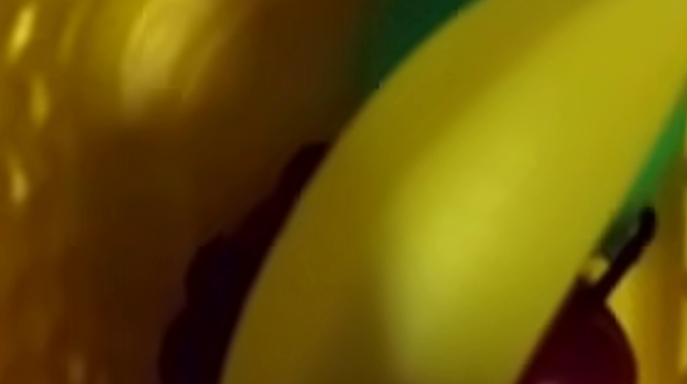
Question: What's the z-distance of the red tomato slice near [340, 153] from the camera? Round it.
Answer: red tomato slice not found

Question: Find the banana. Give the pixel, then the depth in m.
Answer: [461, 244], 0.09 meters

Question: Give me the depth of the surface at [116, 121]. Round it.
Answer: 0.21 meters

